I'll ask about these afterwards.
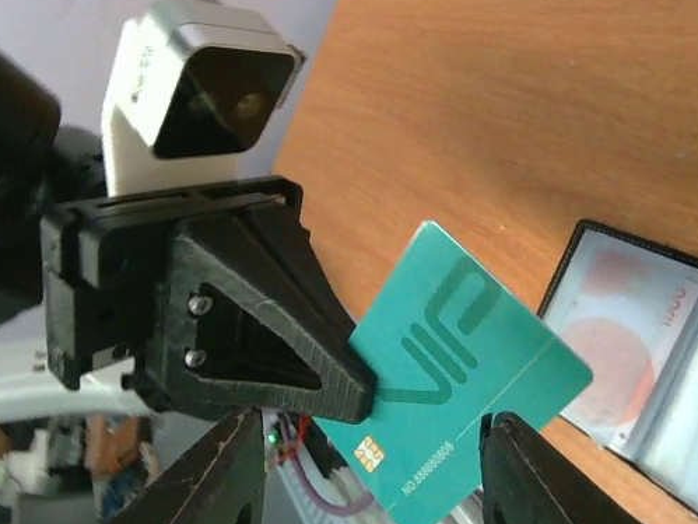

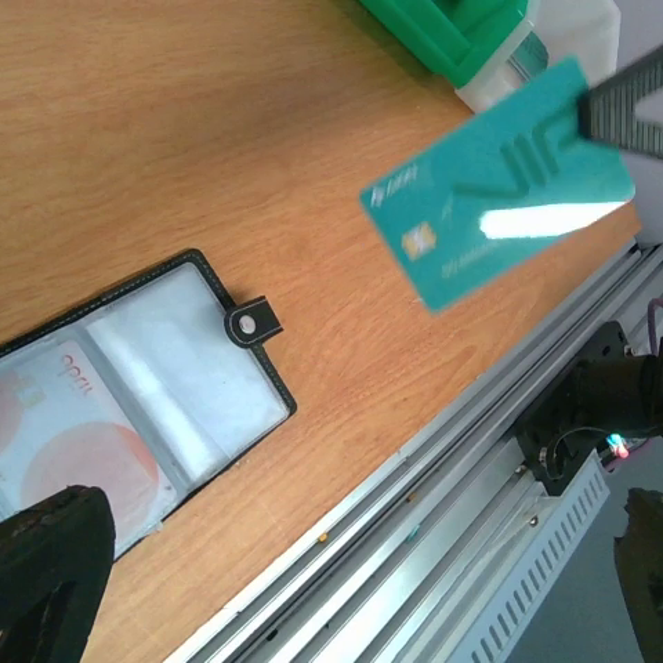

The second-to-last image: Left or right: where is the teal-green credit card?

right

